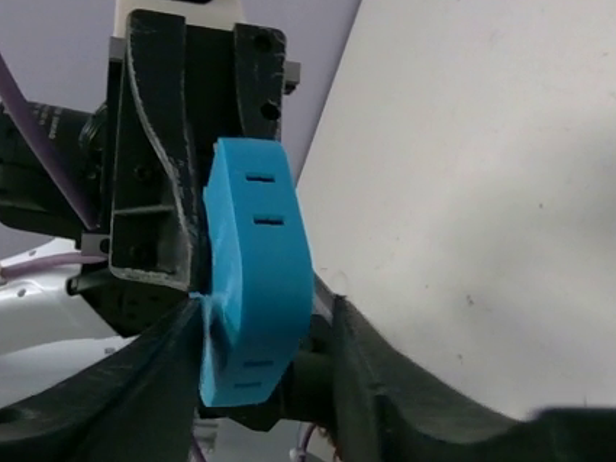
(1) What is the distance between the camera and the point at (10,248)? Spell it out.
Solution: Sixty-seven centimetres.
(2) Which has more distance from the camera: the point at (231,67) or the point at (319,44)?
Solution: The point at (319,44).
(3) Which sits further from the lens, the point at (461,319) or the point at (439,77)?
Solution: The point at (439,77).
